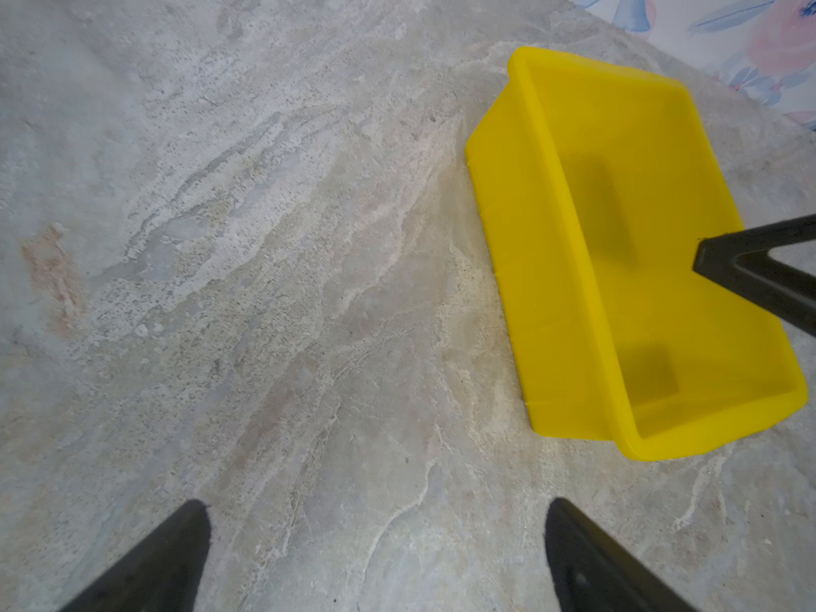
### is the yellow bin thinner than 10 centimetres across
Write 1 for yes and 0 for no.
0

